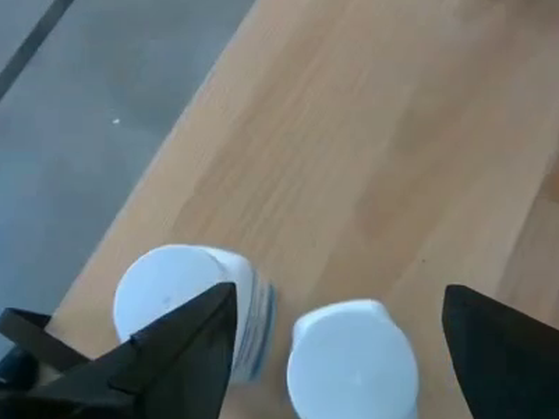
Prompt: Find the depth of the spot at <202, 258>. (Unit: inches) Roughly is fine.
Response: Roughly 6 inches.

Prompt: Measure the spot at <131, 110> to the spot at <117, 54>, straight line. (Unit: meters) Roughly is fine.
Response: Roughly 0.23 meters.

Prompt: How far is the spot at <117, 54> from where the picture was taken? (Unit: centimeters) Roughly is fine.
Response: Roughly 154 centimeters.

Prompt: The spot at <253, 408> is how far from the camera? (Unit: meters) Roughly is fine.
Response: Roughly 0.21 meters.

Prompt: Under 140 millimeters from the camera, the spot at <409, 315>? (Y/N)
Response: N.

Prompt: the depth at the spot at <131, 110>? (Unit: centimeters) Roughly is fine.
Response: Roughly 146 centimeters.

